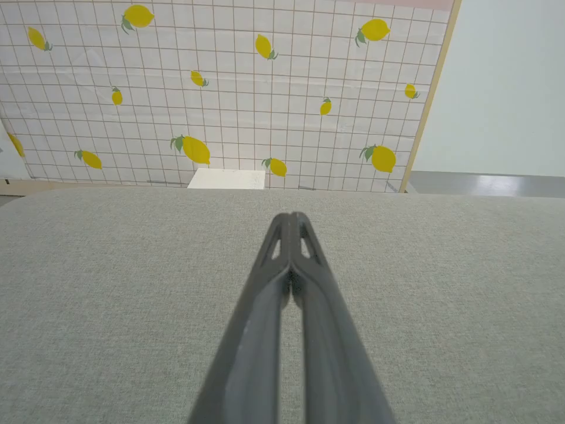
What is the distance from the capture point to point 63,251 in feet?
0.964

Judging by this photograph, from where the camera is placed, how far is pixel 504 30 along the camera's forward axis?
868 millimetres

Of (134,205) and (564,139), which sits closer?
(134,205)

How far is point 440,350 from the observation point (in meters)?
0.220

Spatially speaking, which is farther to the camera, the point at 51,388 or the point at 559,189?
the point at 559,189

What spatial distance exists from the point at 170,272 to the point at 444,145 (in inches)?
44.65

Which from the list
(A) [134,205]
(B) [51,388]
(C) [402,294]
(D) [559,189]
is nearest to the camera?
(B) [51,388]

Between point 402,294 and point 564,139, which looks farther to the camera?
point 564,139

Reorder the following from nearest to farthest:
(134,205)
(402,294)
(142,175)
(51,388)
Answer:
(51,388) < (402,294) < (134,205) < (142,175)

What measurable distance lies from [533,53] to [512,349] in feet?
3.735

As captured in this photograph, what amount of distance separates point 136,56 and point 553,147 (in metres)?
1.512

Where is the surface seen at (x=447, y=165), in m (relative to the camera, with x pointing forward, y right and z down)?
(1.138, 0.657, -0.186)

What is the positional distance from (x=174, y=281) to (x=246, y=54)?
2.215ft

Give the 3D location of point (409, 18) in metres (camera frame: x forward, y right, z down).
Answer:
(0.699, 0.322, -0.490)

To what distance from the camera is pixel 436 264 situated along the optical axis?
0.980 feet

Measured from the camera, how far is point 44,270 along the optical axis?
27.1 cm

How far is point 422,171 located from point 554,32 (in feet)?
1.954

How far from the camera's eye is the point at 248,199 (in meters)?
0.395

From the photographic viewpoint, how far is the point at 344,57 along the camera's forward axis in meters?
0.750

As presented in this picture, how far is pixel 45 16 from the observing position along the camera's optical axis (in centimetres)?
67.0

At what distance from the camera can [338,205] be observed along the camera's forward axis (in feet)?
1.296

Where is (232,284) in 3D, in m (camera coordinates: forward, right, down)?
(0.265, -0.046, 0.066)

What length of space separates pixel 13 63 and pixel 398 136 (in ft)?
3.682
